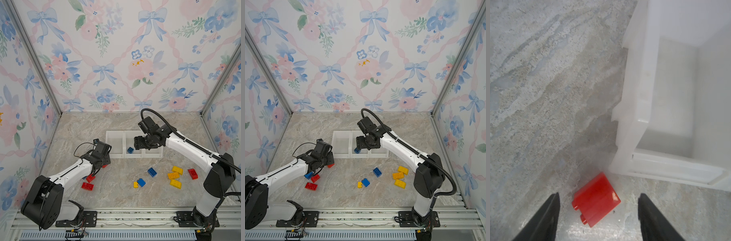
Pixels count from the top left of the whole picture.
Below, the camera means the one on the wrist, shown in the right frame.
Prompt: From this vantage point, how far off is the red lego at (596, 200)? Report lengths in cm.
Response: 13.6

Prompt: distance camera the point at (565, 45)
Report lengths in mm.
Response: 165

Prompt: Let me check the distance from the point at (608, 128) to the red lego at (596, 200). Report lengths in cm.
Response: 7.3

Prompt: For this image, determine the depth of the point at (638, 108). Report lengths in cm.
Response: 9.0

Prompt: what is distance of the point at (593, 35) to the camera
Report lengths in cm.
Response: 17.6

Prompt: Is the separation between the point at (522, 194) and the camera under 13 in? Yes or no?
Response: Yes

